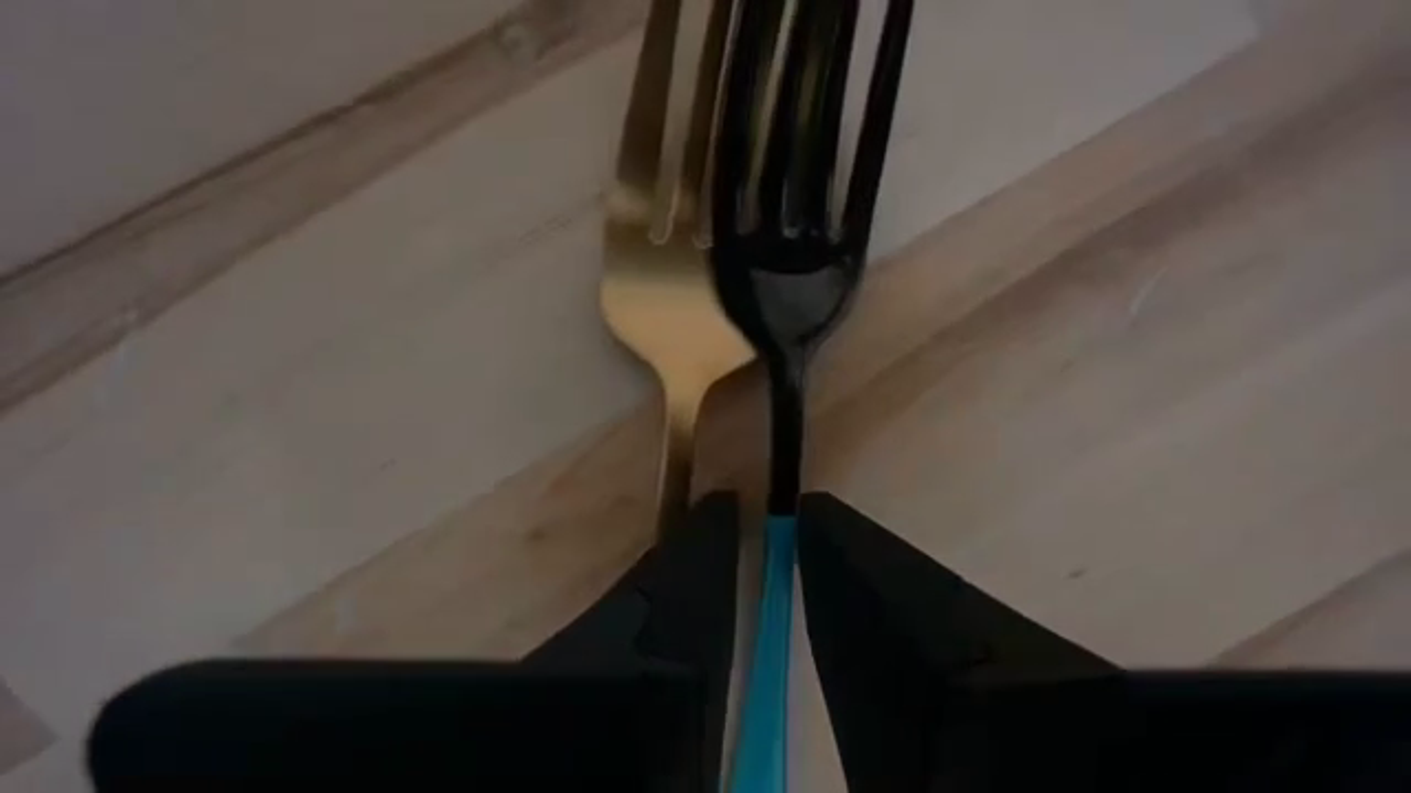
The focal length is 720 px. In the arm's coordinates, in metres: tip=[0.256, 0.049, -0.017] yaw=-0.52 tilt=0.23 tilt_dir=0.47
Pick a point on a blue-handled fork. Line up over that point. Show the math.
Blue-handled fork: pixel (777, 289)
Spot straight below the gripper: (776, 527)
Offset right in the picture ≈ -0.002 m
Offset up in the picture ≈ 0.036 m
Picture right, in the arm's axes = (cos(yaw), sin(yaw)) = (cos(-0.52), sin(-0.52)) = (0.868, -0.497)
Picture up, in the arm's axes = (-sin(yaw), cos(yaw)) = (0.497, 0.868)
Move = offset right × picture right + offset up × picture up = -0.002 × (0.868, -0.497) + 0.036 × (0.497, 0.868) = (0.016, 0.032) m
Target = tip + move = (0.256, 0.049) + (0.016, 0.032) = (0.272, 0.081) m
Length of the move = √(0.016² + 0.032²) = 0.036 m
Lined up before the move (within 0.02 m)? 0.036 ≥ 0.02, so no
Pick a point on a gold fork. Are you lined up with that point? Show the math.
Gold fork: pixel (666, 289)
Spot straight below the gripper: (776, 527)
Offset right in the picture ≈ -0.017 m
Offset up in the picture ≈ 0.035 m
Picture right, in the arm's axes = (cos(yaw), sin(yaw)) = (cos(-0.52), sin(-0.52)) = (0.868, -0.497)
Picture up, in the arm's axes = (-sin(yaw), cos(yaw)) = (0.497, 0.868)
Move = offset right × picture right + offset up × picture up = -0.017 × (0.868, -0.497) + 0.035 × (0.497, 0.868) = (0.003, 0.039) m
Target = tip + move = (0.256, 0.049) + (0.003, 0.039) = (0.259, 0.088) m
Length of the move = √(0.003² + 0.039²) = 0.039 m
Lined up (within 0.02 m)? 0.039 ≥ 0.02, so no
